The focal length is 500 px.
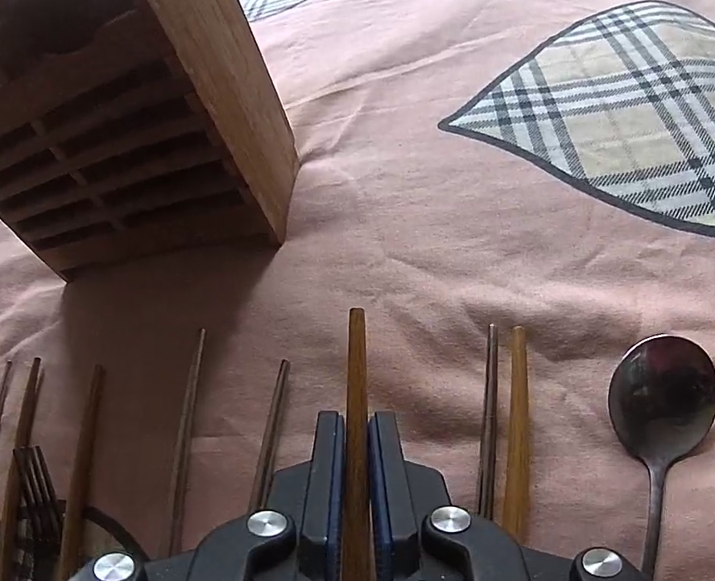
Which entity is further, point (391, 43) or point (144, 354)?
point (391, 43)

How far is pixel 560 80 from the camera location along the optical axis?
0.230 meters

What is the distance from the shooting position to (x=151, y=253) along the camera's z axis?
0.228m

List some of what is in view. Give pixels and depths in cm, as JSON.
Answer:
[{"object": "brown wooden chopstick", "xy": [355, 367], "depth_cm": 13.9}, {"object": "metal spoon", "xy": [666, 400], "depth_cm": 11.7}]

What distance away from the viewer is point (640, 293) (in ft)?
0.488

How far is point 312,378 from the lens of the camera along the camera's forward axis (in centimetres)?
16.6

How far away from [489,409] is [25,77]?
0.200m

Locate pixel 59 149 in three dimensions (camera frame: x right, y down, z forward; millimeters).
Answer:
(-123, -59, 173)

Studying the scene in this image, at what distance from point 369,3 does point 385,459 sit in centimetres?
37.5

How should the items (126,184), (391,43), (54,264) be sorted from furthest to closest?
(391,43) → (54,264) → (126,184)

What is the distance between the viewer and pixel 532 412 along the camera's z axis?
0.138m

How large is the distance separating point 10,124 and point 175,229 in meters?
0.090

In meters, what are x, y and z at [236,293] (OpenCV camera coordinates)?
(-0.050, 0.001, 0.201)

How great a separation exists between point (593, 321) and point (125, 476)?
0.574 ft

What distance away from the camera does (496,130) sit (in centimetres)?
22.0

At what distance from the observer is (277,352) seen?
0.581ft

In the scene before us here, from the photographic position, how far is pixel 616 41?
23.8cm

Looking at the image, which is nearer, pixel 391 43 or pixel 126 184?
pixel 126 184
